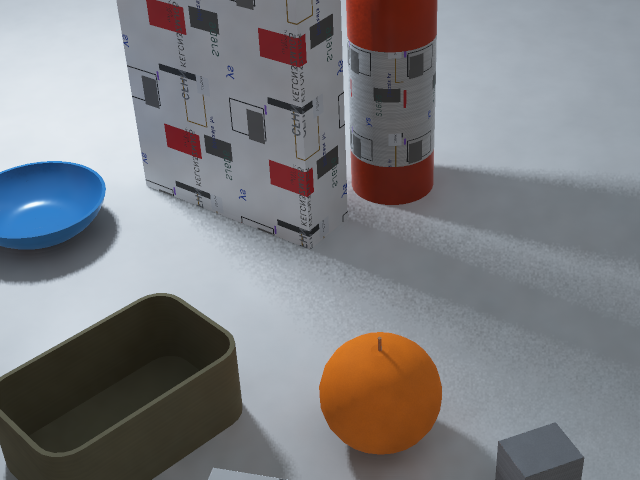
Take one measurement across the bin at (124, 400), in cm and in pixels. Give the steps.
Physical size ≈ 17.1 cm
Edge pixels: (7, 466), (233, 339)
Apparent size = √((233 − 7)² + (466 − 339)²) = 259 px
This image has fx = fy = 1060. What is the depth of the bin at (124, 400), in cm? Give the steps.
Distance = focal length × physical size / apparent size = 1060 × 17.1 / 259 = 70.0 cm
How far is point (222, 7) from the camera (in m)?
0.824
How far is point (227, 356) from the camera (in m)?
0.709
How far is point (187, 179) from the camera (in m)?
0.959
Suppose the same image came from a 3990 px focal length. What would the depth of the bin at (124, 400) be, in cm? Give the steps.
Distance = focal length × physical size / apparent size = 3990 × 17.1 / 259 = 263.4 cm
